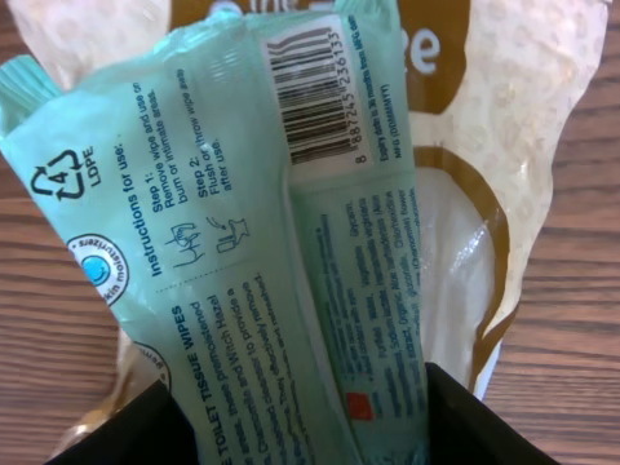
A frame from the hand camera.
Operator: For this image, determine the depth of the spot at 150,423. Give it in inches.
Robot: Seen from the camera, the spot at 150,423 lies at a depth of 2.6 inches.
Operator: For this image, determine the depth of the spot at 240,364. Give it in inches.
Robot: Seen from the camera, the spot at 240,364 lies at a depth of 2.8 inches.
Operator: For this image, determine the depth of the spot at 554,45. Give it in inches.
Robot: Seen from the camera, the spot at 554,45 lies at a depth of 4.5 inches.
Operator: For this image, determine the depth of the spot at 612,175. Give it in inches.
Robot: Seen from the camera, the spot at 612,175 lies at a depth of 4.8 inches.
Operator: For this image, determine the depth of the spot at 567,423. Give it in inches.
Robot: Seen from the camera, the spot at 567,423 lies at a depth of 5.6 inches.
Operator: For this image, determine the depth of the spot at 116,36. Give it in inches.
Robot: Seen from the camera, the spot at 116,36 lies at a depth of 4.6 inches.
